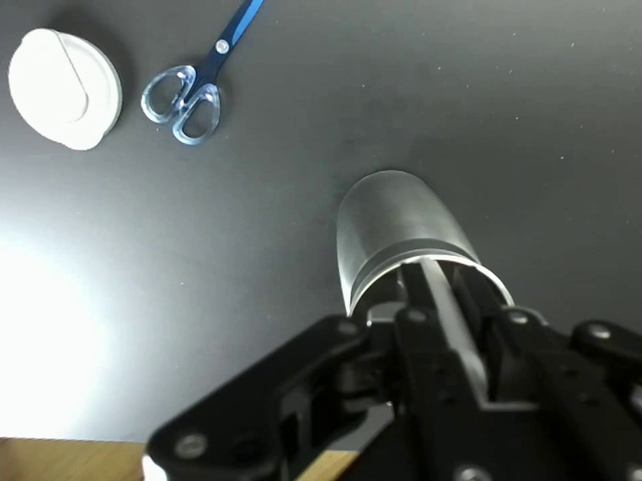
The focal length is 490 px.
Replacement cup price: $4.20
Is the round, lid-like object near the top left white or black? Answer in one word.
White

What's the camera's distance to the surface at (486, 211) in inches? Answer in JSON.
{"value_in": 17.6}

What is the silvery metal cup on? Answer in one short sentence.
The metal cup is on a dark grey tabletop.

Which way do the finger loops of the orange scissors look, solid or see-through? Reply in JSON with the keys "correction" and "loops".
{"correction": "The scissors are blue, not orange.", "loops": "see-through"}

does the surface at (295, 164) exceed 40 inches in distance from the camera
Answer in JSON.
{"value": false}

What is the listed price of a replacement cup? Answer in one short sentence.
The replacement cup is listed at $4.20.

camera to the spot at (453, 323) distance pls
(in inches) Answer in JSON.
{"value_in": 5.5}

